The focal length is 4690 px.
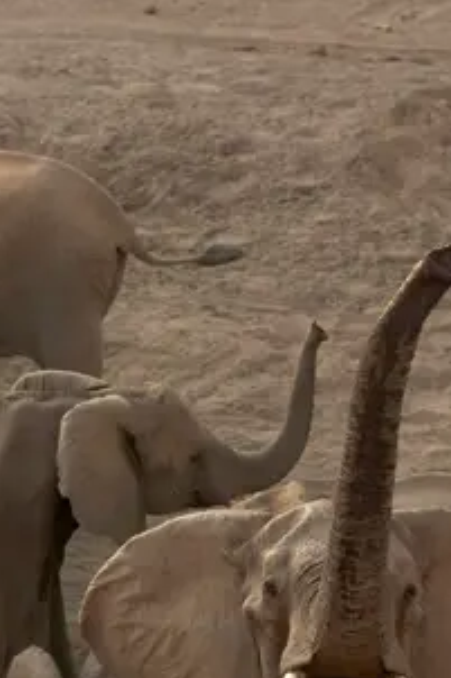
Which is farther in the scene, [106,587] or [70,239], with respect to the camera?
[70,239]

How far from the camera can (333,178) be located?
2181 centimetres

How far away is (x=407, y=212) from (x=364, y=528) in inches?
533

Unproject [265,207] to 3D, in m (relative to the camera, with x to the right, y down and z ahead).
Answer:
(0.19, -0.61, 21.71)

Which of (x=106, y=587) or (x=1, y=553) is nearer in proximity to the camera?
(x=106, y=587)

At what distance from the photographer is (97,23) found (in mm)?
26479

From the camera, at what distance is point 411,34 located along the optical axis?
25102 millimetres

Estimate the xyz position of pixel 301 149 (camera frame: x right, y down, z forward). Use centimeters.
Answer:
(36, -89, 2213)

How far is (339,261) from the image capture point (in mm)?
20861

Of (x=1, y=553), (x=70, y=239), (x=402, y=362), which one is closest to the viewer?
(x=402, y=362)

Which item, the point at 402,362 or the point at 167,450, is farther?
the point at 167,450

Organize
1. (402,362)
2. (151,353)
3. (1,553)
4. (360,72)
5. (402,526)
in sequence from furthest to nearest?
(360,72) → (151,353) → (1,553) → (402,526) → (402,362)

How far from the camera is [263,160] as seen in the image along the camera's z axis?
22141mm

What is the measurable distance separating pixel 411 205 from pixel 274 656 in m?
12.5

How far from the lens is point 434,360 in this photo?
748 inches

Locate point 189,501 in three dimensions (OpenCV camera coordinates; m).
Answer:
(-0.10, 0.44, 12.57)

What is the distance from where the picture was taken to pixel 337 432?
56.8ft

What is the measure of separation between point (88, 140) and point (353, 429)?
1527 cm

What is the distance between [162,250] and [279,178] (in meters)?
1.34

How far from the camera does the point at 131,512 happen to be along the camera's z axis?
1176 cm

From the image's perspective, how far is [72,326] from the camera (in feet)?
52.1

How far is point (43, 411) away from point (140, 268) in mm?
8891

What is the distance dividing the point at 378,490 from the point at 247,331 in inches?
471
